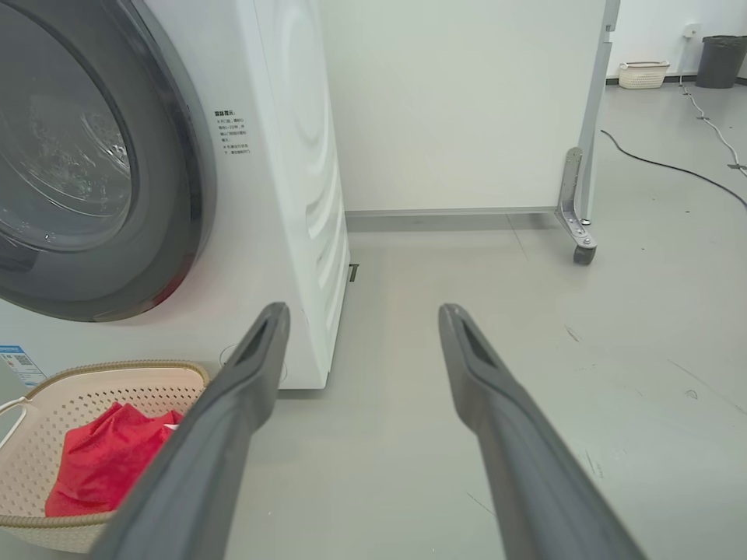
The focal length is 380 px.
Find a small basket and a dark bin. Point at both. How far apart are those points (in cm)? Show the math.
Small basket: at (643, 74), depth: about 226.9 cm
Dark bin: at (722, 50), depth: about 207.1 cm
Gap across the image: about 35.5 cm
Depth gap = 226.9 - 207.1 = 19.8 cm
Straight-line distance = sqrt(gap across the image^2 + depth gap^2) = sqrt(35.5^2 + 19.8^2) = 40.6 cm
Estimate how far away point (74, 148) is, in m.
0.452
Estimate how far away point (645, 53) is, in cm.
233.0
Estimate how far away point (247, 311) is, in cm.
53.0
